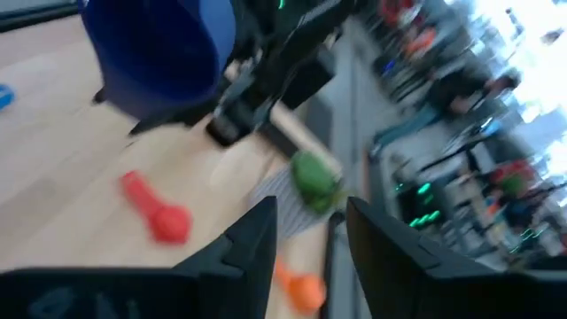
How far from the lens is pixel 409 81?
459.3 centimetres

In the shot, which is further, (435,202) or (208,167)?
(435,202)

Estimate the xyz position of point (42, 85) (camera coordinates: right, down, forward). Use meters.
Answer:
(-0.358, -0.109, 0.420)

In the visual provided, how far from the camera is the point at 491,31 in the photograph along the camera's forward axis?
3927mm

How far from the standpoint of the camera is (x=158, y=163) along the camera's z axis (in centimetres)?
49.6

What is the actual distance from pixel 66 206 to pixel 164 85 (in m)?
0.32

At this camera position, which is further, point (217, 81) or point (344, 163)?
point (344, 163)

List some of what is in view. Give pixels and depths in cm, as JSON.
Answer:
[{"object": "red cup", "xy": [159, 213], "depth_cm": 43.4}]

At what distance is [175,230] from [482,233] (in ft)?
11.83

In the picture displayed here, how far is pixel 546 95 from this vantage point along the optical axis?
11.967 feet

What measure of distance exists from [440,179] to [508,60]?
1.97 metres

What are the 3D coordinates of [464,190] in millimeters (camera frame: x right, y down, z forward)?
(2132, 371, 3381)

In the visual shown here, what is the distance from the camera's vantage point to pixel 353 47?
16.650 ft

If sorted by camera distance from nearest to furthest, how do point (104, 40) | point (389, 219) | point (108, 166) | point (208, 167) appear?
point (389, 219), point (104, 40), point (108, 166), point (208, 167)

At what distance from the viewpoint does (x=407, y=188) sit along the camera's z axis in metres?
3.74

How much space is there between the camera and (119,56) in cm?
14.3

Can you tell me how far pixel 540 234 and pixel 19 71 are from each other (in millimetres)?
4130

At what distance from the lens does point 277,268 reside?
563 millimetres
